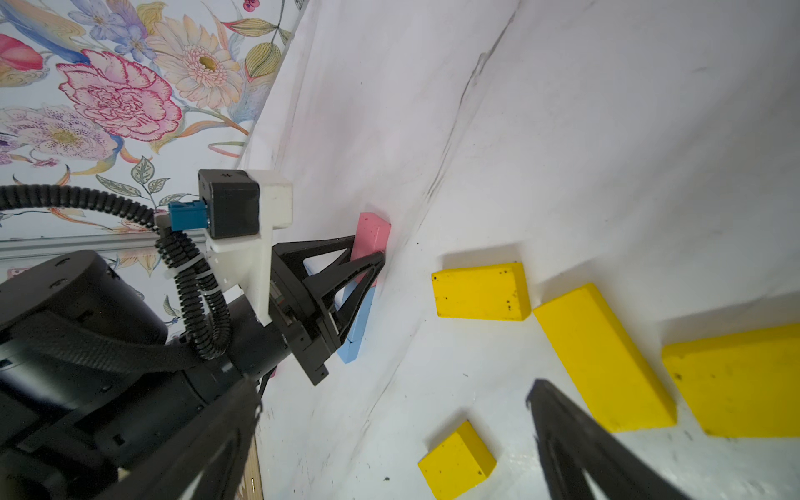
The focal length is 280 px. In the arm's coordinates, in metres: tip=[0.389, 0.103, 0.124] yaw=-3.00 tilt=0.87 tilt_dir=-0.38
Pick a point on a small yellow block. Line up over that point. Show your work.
Small yellow block: at (484, 292)
Where the gripper would land: (514, 323)
Offset right in the image ~ -0.018 m
Offset up in the image ~ 0.014 m
Image right, in the arm's axes = (cos(yaw), sin(yaw)) = (cos(-3.00), sin(-3.00)) = (-0.990, -0.141)
Image up, in the arm's axes = (-sin(yaw), cos(yaw)) = (0.141, -0.990)
Move = offset right * image right + offset up * image up = -0.018 * (-0.990, -0.141) + 0.014 * (0.141, -0.990) = (0.020, -0.011) m
Goal = tip + move = (0.389, 0.103) + (0.020, -0.011) = (0.409, 0.092) m
Length of the move = sqrt(0.020**2 + (-0.011)**2) = 0.023 m
Lined up before moving (within 0.02 m)? 0.023 >= 0.02, so no
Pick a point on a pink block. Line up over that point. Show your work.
Pink block: at (373, 228)
Where the gripper would land: (514, 323)
Offset right in the image ~ -0.123 m
Offset up in the image ~ 0.049 m
Image right, in the arm's axes = (cos(yaw), sin(yaw)) = (cos(-3.00), sin(-3.00)) = (-0.990, -0.141)
Image up, in the arm's axes = (-sin(yaw), cos(yaw)) = (0.141, -0.990)
Move = offset right * image right + offset up * image up = -0.123 * (-0.990, -0.141) + 0.049 * (0.141, -0.990) = (0.129, -0.031) m
Goal = tip + move = (0.389, 0.103) + (0.129, -0.031) = (0.518, 0.072) m
Length of the move = sqrt(0.129**2 + (-0.031)**2) = 0.133 m
Lined up before moving (within 0.02 m)? 0.133 >= 0.02, so no
